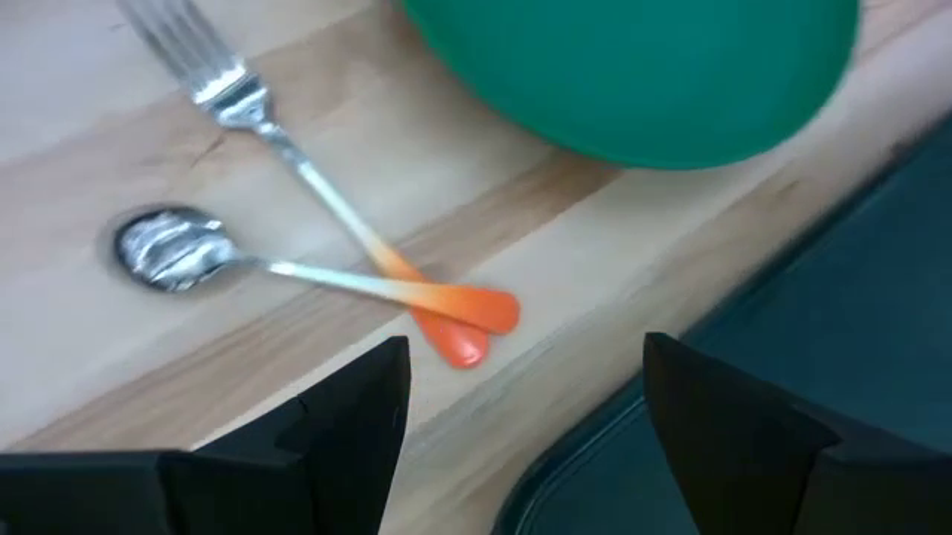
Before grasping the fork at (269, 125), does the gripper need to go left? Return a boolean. True
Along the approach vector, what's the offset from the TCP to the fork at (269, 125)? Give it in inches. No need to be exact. 5
